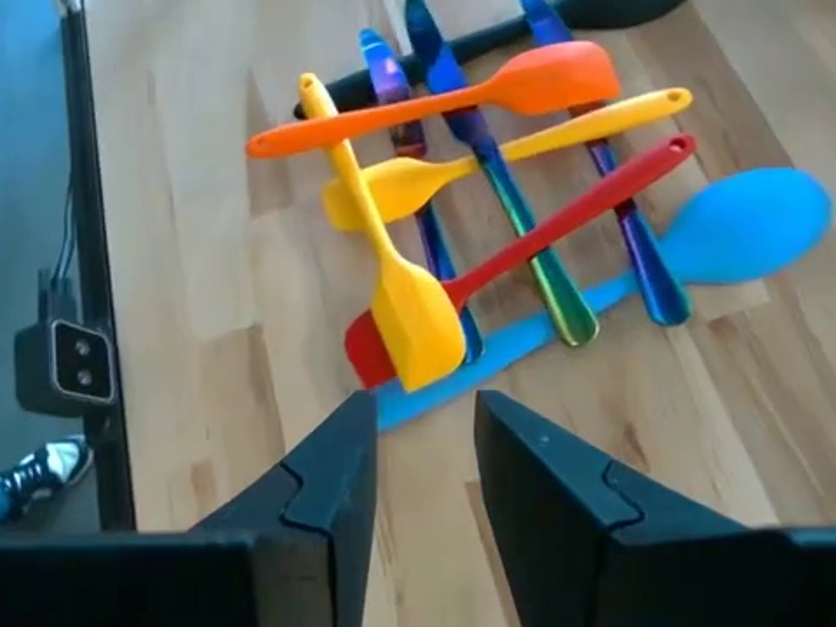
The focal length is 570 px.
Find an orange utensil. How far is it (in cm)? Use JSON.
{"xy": [556, 77], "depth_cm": 30.6}
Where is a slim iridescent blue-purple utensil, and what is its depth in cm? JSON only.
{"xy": [666, 296], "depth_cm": 27.9}
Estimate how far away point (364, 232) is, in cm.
34.1
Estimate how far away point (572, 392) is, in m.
0.289
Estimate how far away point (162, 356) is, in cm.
34.5
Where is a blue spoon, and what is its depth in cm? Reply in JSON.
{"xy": [749, 223], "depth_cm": 28.9}
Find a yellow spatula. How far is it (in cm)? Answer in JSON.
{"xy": [406, 180], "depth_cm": 31.7}
